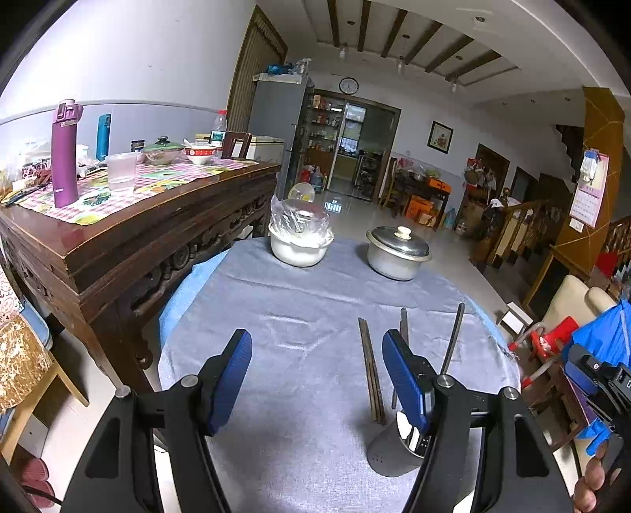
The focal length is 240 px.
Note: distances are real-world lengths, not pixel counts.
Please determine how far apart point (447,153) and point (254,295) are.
Around 505.4 centimeters.
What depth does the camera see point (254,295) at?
That's 51.1 centimeters.
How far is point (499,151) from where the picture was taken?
Approximately 359.0 centimeters.
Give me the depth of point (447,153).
I'd estimate 394.1 centimeters.
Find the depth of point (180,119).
Point (180,119) sits about 139.5 centimeters away.
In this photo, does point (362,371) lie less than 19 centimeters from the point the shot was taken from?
no
